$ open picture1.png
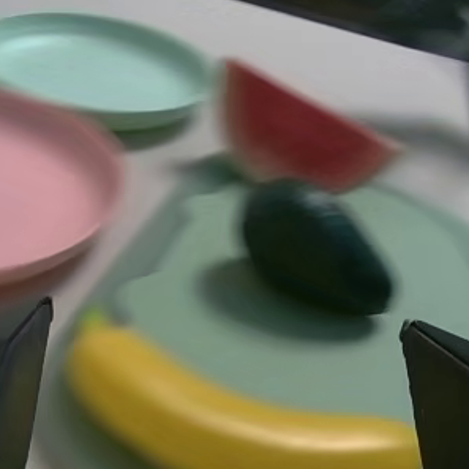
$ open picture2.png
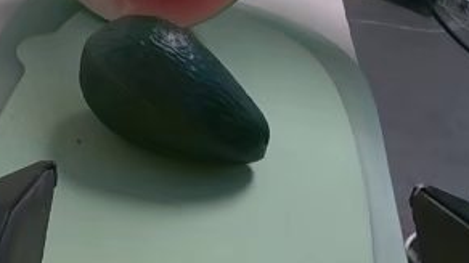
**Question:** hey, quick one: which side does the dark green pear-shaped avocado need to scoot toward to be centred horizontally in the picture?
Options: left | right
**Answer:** right

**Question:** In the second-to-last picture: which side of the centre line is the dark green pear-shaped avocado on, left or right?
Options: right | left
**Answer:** right

